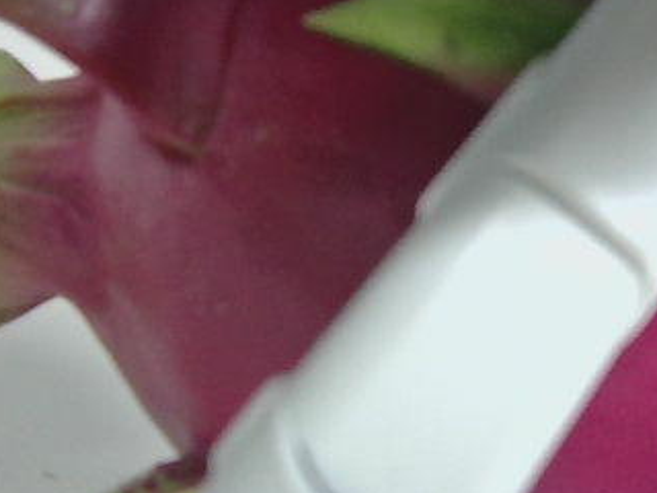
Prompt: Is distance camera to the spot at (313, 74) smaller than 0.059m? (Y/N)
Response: N

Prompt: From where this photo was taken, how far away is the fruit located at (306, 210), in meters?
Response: 0.095

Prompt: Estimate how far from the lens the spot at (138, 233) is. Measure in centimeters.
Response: 10.8

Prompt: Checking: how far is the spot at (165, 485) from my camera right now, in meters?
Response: 0.118

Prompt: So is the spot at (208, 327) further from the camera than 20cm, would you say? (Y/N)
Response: N

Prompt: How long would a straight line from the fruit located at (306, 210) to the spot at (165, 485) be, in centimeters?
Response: 4.3

